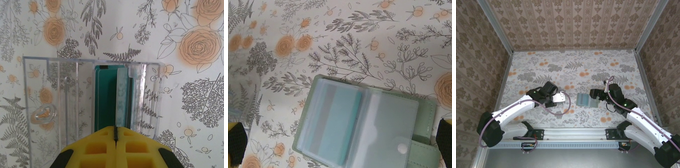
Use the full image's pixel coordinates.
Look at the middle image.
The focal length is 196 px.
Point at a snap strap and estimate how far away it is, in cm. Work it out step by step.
Position in the image: (413, 157)
Edges: (421, 167), (427, 145)
Span in the image = sqrt((427 - 421)^2 + (167 - 145)^2) = 23 px
Physical span: about 2.1 cm
Depth = focal length * physical span / span in the image = 196 * 2.1 / 23 = 17.9 cm
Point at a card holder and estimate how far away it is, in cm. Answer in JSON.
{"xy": [378, 136], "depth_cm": 21.1}
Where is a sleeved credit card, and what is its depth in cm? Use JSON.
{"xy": [331, 124], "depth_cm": 23.6}
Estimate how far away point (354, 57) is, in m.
0.267
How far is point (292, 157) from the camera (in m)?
0.258
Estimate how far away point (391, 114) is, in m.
0.208
